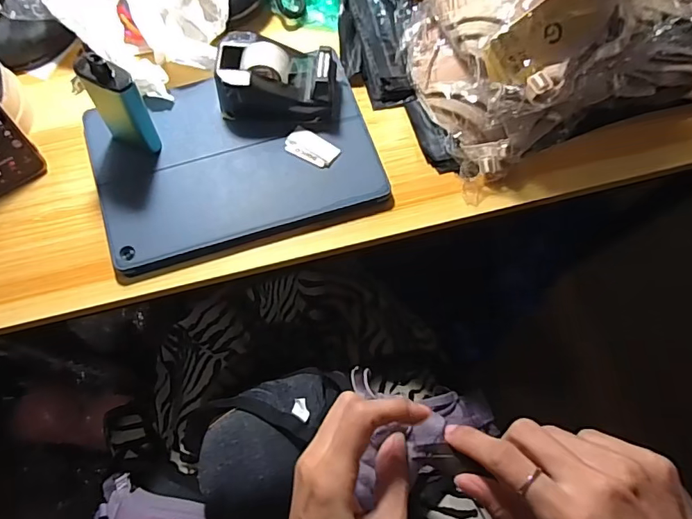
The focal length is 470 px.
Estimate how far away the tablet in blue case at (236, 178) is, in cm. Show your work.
Edges: (99, 207), (371, 136)
Actual size ≈ 24.9 cm
Size in the image = √((371 − 99)² + (207 − 136)²) = 281 px
Distance = focal length × actual size ÷ size in the image = 470 × 24.9 ÷ 281 = 41.6 cm
